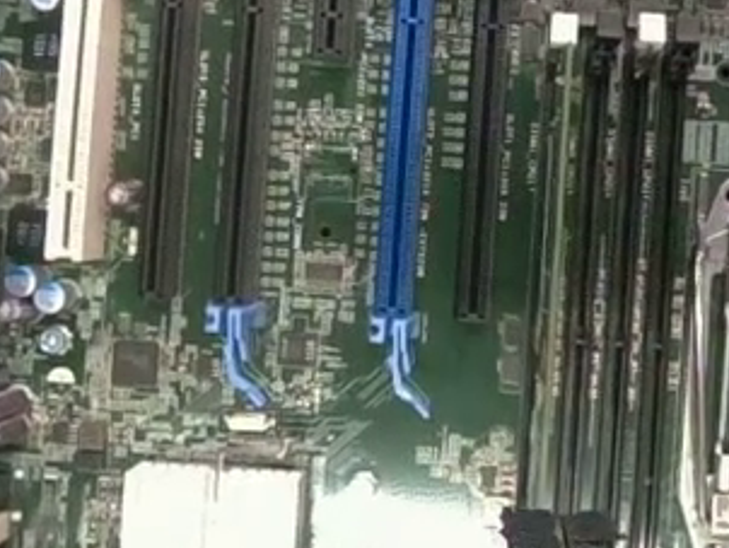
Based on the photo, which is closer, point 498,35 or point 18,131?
point 498,35

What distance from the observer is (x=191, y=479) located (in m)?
0.257

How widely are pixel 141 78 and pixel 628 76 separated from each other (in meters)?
0.128

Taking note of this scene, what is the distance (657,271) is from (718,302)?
0.058 feet

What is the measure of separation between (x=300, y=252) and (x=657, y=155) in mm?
97

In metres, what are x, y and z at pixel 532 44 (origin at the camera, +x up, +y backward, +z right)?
(0.060, -0.242, 0.044)

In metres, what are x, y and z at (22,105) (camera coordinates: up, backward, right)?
(0.045, -0.261, -0.088)

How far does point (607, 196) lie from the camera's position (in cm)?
24.1

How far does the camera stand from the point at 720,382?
0.786 ft

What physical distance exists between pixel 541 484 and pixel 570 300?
1.90 inches

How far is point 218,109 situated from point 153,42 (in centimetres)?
2.5

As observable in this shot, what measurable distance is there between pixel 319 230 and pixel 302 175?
1.5cm

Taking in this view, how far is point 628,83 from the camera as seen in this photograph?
0.779 ft

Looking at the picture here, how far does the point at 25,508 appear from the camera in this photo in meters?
0.269

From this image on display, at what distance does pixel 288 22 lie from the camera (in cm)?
25.1

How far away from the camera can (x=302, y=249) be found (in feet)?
0.835

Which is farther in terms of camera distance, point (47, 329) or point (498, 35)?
point (47, 329)

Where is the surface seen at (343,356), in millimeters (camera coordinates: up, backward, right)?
(-21, -255, -5)

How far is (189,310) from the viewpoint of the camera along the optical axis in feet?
0.852

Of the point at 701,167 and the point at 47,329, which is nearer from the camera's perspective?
the point at 701,167

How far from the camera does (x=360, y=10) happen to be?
0.248 m
